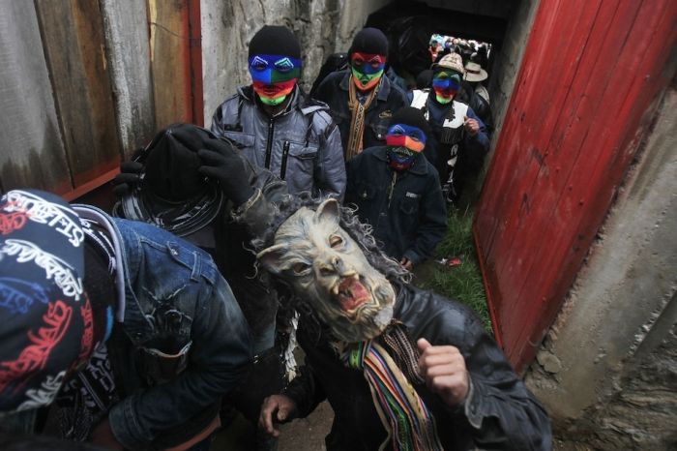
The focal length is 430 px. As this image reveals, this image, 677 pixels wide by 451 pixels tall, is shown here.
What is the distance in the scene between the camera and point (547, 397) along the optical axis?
2.76 metres

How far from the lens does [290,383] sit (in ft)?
6.28

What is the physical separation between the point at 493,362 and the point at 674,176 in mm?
1384

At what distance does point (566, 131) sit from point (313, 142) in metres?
1.78

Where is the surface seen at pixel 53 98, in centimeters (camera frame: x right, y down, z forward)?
(-143, -64, 214)

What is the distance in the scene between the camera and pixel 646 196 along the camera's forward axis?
2064mm

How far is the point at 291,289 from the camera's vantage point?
153 cm

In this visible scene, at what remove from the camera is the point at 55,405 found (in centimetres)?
162

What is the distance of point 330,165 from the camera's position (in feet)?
9.36

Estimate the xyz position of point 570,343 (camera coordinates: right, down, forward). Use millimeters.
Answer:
(1384, 702, 2547)

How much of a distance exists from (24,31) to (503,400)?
243cm

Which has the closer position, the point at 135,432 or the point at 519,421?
the point at 519,421

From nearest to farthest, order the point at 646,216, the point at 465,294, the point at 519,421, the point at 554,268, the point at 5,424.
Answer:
the point at 5,424 → the point at 519,421 → the point at 646,216 → the point at 554,268 → the point at 465,294

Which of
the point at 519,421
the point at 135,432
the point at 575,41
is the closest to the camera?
the point at 519,421

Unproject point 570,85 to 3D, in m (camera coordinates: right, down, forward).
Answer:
(1.70, -1.03, 3.14)

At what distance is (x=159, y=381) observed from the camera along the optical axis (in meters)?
1.49

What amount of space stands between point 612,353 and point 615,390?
289 mm

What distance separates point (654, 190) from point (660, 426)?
152 centimetres

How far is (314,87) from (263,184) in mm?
2854

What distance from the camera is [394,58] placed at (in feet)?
24.2

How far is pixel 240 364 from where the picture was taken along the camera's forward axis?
150 centimetres

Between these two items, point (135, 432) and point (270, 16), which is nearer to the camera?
point (135, 432)

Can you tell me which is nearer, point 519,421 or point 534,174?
point 519,421
